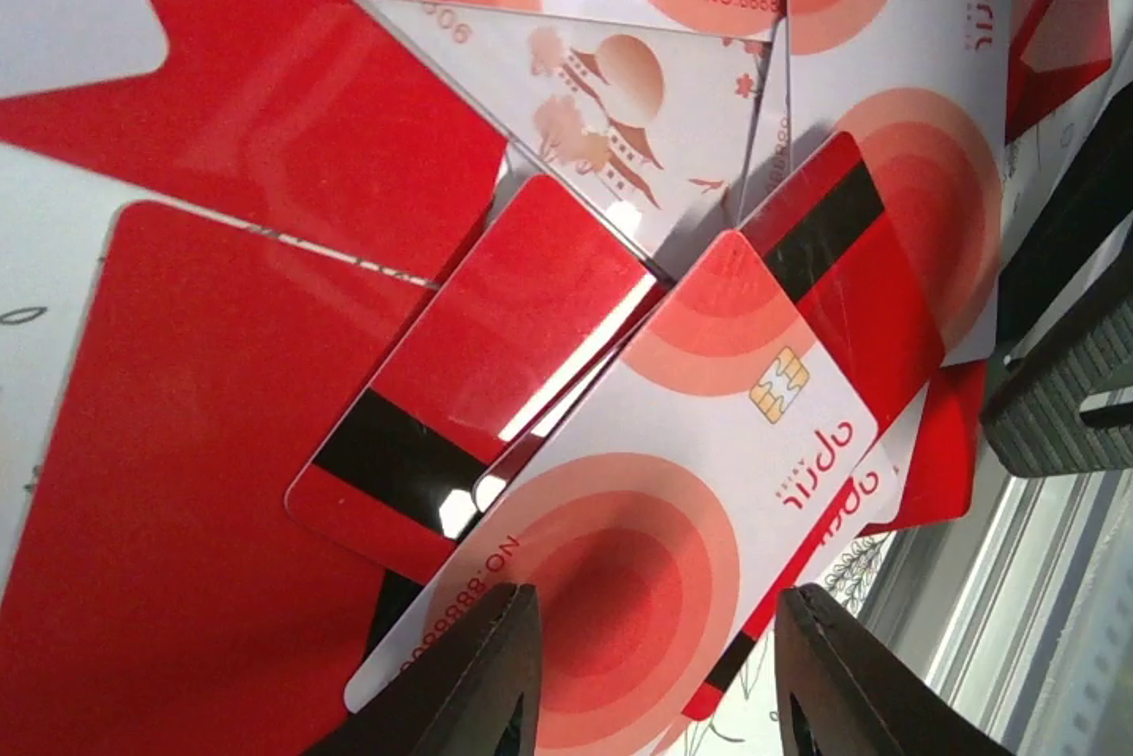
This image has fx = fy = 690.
Hey, the place where the red VIP card at x=549, y=288 is: how would the white VIP card at x=623, y=100 have to move to get there, in the camera's left/right, up/down and forward/back? Report lengths in inches. Use signs: + is right and down and forward.
(-0.4, 1.1, -0.1)

Is the red VIP card at x=549, y=288 narrow enough to be grasped by fingers that can open only to 1.7 in? True or false?
true

